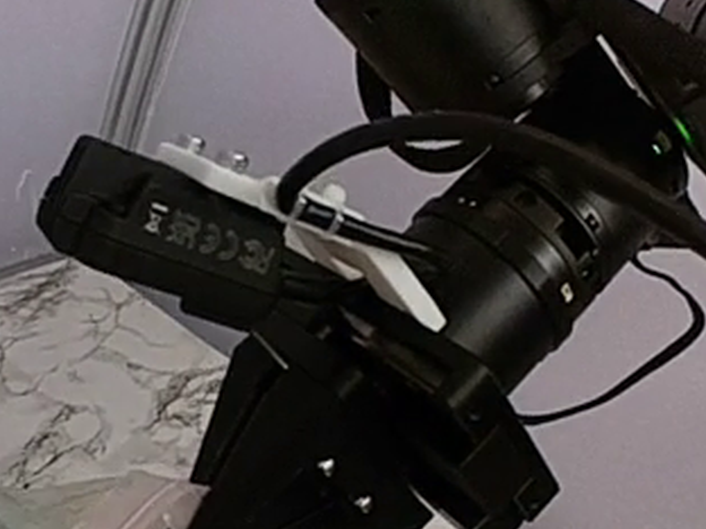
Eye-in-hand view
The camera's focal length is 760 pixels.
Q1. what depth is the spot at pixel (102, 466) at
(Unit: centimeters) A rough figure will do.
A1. 54 cm

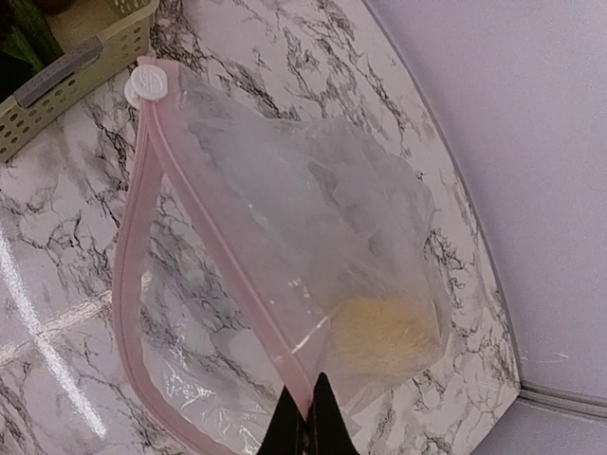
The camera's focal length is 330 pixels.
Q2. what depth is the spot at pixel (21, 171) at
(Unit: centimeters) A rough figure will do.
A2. 23 cm

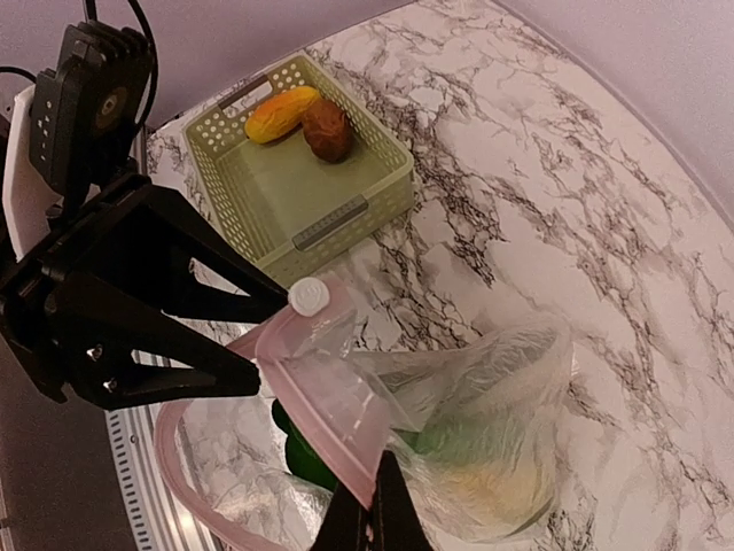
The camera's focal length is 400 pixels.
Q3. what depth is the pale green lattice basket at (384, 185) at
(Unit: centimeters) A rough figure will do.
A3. 37 cm

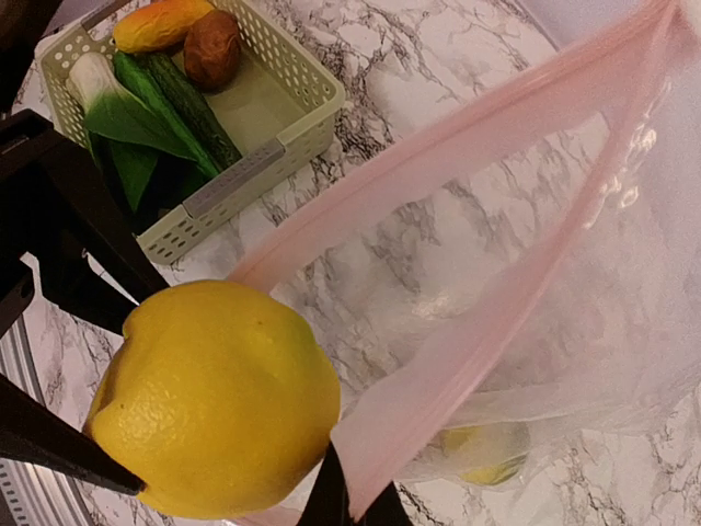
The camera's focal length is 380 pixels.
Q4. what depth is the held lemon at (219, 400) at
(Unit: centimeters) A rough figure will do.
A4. 8 cm

